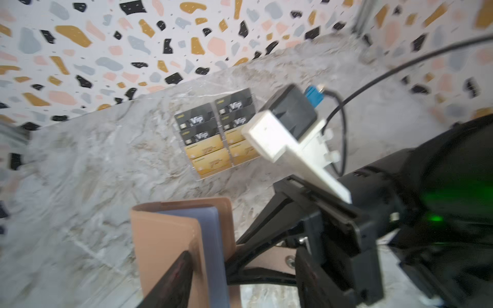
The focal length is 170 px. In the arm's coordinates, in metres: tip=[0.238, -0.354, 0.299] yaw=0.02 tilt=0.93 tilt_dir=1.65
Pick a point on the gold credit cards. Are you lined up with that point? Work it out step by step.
Gold credit cards: at (209, 157)
Where the gripper would land, going straight down: (248, 256)
Offset right in the picture ≈ -0.102 m
Offset up in the picture ≈ 0.190 m
Picture right, in the arm's axes = (cos(yaw), sin(yaw)) = (cos(0.02), sin(0.02)) = (1.000, 0.020)
Picture up, in the arm's axes = (-sin(yaw), cos(yaw)) = (-0.020, 1.000)
Move = offset right · picture right + offset up · picture up = -0.102 · (1.000, 0.020) + 0.190 · (-0.020, 1.000) = (-0.106, 0.188) m
Target = tip + move = (0.238, -0.354) + (-0.106, 0.188) = (0.132, -0.166) m
Length of the move = √((-0.106)² + 0.188²) = 0.216 m
Lined up (within 0.02 m)? 0.216 ≥ 0.02, so no
